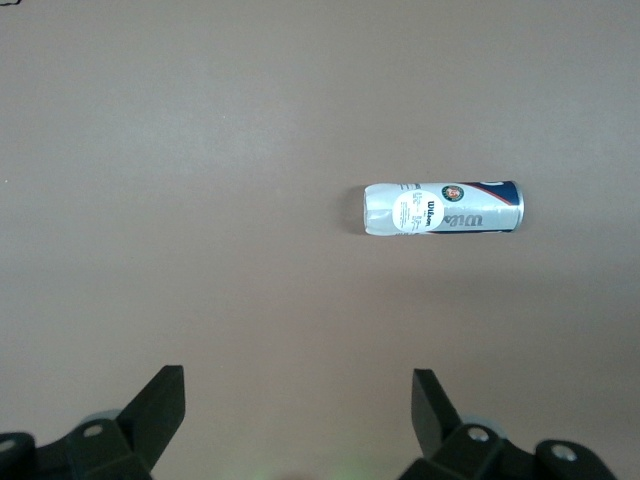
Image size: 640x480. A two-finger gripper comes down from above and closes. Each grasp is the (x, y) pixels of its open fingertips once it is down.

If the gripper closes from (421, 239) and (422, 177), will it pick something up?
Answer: Yes

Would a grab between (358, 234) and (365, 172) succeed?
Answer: No

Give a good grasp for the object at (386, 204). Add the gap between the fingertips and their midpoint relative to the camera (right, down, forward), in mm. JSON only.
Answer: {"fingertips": [[438, 238], [439, 175]], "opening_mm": 90, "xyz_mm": [166, -53, 554]}

